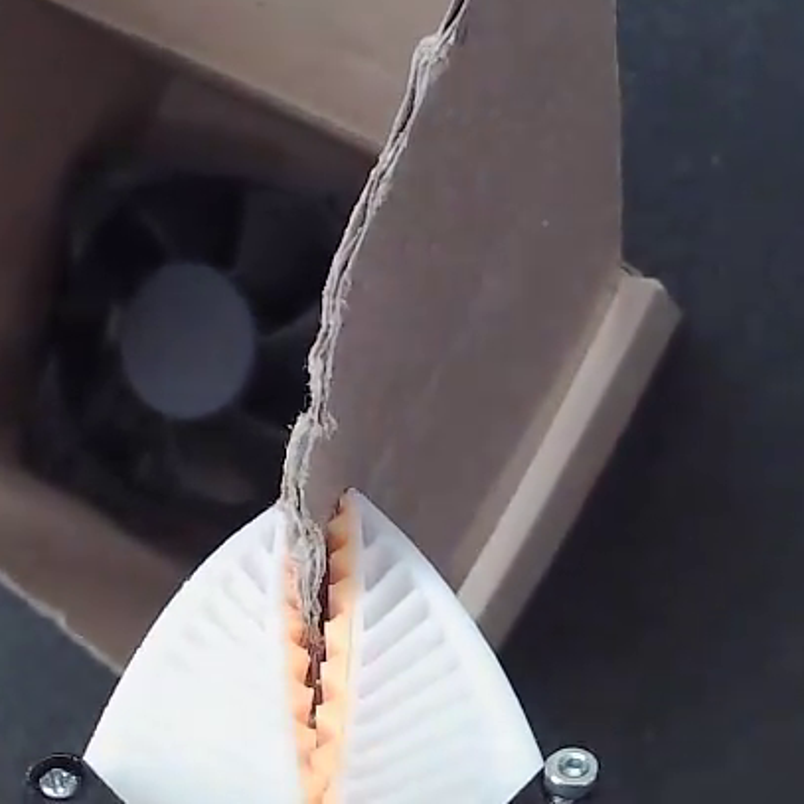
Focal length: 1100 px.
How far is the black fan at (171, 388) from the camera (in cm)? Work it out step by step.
Real size ≈ 9.9 cm
Endpoints: (144, 524), (215, 176)
Apparent size = √((215 - 144)² + (524 - 176)²) = 355 px
Distance = focal length · real size / apparent size = 1100 · 9.9 / 355 = 30.7 cm
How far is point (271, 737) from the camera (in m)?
0.104
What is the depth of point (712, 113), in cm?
26.8
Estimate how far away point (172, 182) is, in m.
0.293
